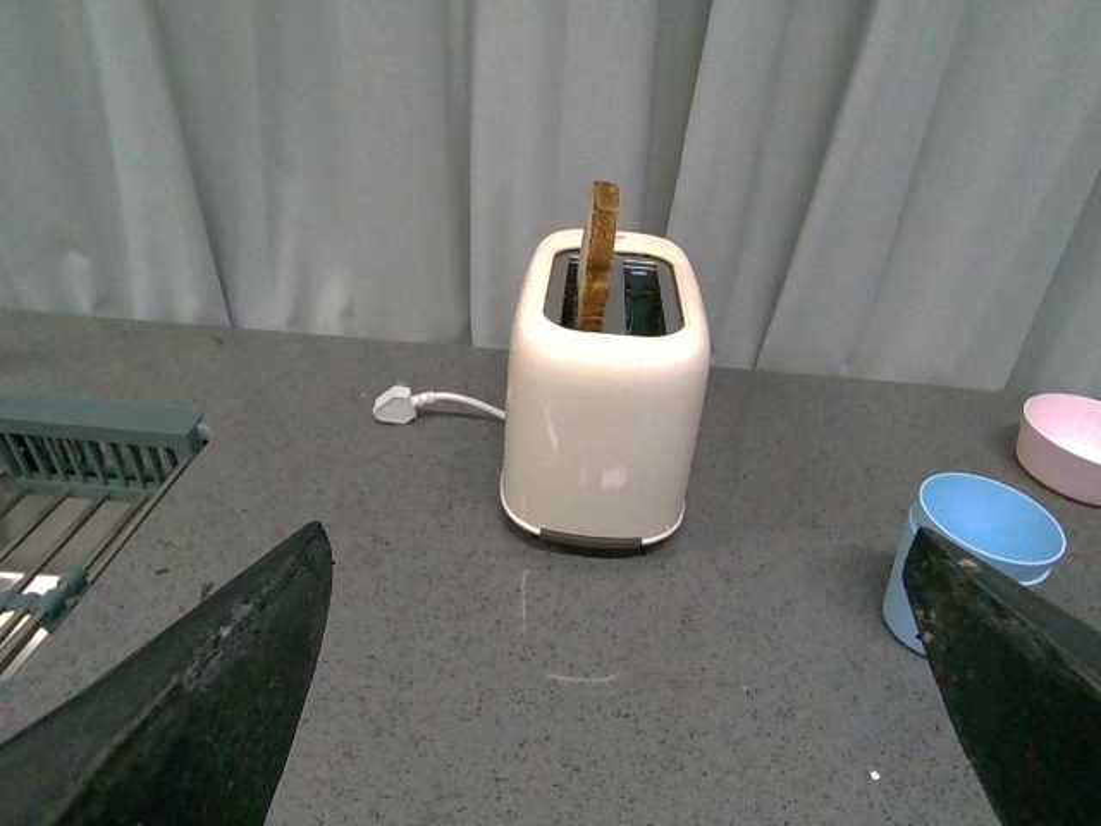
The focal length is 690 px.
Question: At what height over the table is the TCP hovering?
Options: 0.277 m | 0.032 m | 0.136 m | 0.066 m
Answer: 0.277 m

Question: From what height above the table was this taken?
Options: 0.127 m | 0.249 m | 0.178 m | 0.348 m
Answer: 0.348 m

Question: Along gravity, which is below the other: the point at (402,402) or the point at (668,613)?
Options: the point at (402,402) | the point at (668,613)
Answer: the point at (668,613)

